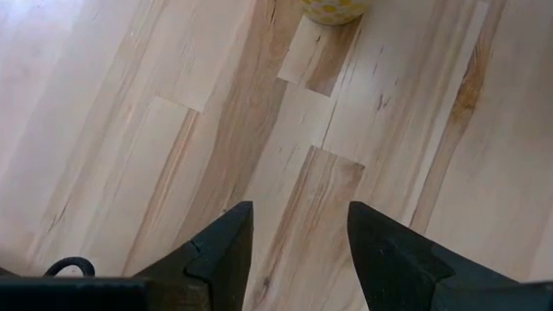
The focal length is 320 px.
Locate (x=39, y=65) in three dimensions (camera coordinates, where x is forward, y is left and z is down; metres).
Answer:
(0.266, 0.200, -0.076)

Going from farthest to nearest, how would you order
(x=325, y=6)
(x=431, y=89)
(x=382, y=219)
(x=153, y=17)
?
(x=153, y=17)
(x=431, y=89)
(x=325, y=6)
(x=382, y=219)

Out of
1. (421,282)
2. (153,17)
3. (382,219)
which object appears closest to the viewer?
(421,282)

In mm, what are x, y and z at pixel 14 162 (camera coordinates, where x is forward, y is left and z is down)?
(258, 216, 6)

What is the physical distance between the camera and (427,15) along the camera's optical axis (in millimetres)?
248

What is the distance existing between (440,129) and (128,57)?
25.4 centimetres

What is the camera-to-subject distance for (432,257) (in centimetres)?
6.6

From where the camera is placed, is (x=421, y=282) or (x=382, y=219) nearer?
(x=421, y=282)

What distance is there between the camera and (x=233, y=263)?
0.07 metres

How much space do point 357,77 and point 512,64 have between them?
11.7 centimetres

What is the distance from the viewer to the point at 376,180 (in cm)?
23.6

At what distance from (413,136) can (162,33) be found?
21.6 centimetres

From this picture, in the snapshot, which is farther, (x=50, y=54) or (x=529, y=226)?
(x=50, y=54)

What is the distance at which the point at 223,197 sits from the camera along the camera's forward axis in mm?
242

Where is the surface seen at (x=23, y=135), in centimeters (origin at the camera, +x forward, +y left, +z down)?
(25.9, 21.0, -1.7)

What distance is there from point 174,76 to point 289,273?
0.18 m

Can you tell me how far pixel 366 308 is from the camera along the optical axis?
0.23m

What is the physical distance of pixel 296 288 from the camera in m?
0.23

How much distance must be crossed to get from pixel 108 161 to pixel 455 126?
27.1cm

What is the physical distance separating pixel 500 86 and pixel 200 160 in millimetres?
236

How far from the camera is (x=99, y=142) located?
0.25 m

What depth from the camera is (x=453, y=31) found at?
0.24 metres

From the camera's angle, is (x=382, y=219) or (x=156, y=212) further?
(x=156, y=212)
